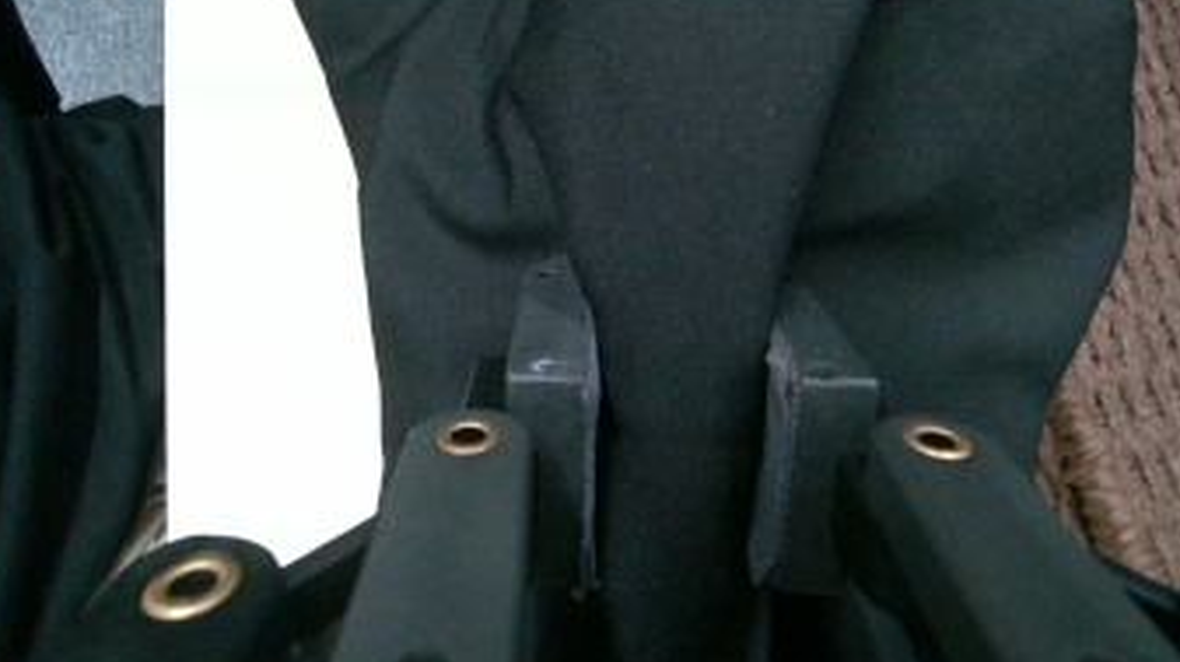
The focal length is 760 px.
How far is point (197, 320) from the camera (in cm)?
28.3
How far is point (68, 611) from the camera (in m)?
0.291
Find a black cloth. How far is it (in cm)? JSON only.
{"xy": [733, 75], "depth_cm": 8.0}
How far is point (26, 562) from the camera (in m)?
0.282
